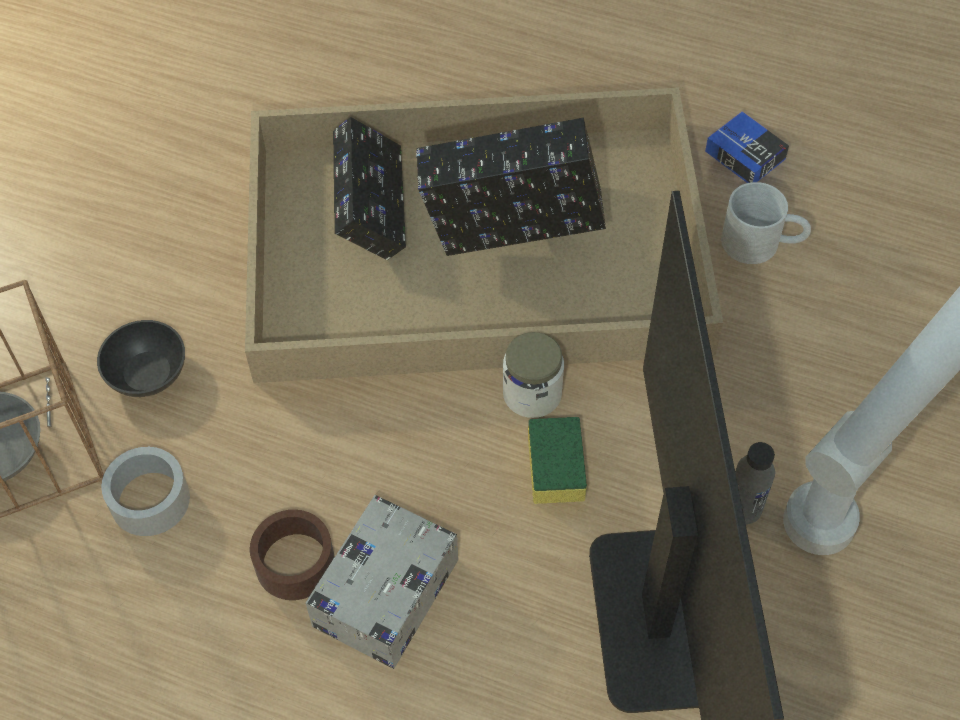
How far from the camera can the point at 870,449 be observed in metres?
1.519

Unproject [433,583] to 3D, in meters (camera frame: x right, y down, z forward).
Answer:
(-0.053, 0.256, 1.652)

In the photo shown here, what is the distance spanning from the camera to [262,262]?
1939 millimetres

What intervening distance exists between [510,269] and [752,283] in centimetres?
32.6

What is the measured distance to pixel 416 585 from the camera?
1.625 m

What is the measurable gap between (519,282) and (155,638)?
66.1 centimetres

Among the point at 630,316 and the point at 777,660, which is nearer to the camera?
the point at 777,660

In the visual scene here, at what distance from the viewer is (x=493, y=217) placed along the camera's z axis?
6.019ft

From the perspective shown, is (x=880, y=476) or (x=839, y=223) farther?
(x=839, y=223)

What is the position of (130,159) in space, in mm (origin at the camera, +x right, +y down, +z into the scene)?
(-500, -287, 2060)

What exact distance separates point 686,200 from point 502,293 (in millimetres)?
282

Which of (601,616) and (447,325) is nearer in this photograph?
(601,616)

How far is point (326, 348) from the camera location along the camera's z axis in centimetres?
179.9

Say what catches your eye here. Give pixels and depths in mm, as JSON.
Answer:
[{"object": "box", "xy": [368, 189], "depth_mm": 1931}]

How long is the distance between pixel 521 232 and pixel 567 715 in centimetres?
61.9

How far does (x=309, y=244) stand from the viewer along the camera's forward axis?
6.470ft

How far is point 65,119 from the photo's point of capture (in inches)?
82.76

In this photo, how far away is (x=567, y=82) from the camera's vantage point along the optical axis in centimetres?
213.3
